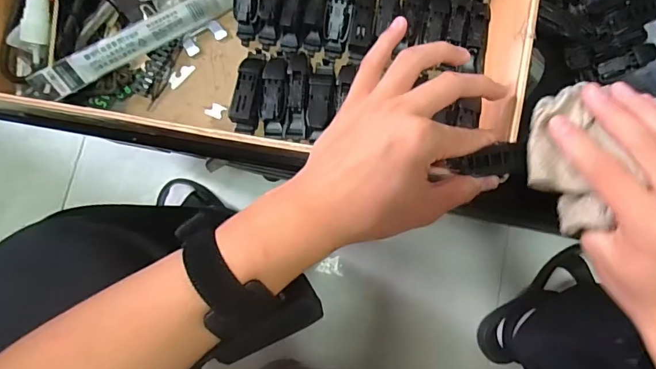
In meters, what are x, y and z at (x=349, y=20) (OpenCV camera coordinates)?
(0.022, -0.149, 0.389)

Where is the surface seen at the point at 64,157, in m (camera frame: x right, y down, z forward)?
(-0.483, -0.054, 0.899)

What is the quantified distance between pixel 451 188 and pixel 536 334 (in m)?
0.496

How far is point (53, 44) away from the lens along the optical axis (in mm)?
390

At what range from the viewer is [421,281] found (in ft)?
2.687

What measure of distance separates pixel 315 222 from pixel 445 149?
0.288 feet

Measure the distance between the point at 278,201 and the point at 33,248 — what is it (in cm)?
19.0

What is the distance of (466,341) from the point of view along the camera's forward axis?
795 millimetres

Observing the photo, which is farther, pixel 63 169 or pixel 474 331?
pixel 63 169

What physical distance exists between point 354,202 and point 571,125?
0.142m

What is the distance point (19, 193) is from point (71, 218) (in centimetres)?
62.4

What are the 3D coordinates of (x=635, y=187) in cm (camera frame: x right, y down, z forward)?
(17.0, 0.2, 22.0)

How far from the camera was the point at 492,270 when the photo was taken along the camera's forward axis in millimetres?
783

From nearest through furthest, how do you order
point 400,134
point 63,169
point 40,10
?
point 400,134
point 40,10
point 63,169

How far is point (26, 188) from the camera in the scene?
876 millimetres

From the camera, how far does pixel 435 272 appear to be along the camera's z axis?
0.814 metres

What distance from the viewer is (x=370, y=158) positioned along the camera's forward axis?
25.0cm

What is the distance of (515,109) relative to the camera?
11.79 inches

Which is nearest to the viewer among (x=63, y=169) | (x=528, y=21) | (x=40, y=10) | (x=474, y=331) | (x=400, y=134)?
(x=400, y=134)

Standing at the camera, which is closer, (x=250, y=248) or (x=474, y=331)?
(x=250, y=248)

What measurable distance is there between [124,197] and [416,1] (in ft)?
2.358

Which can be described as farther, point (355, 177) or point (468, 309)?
point (468, 309)

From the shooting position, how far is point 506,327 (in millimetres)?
728
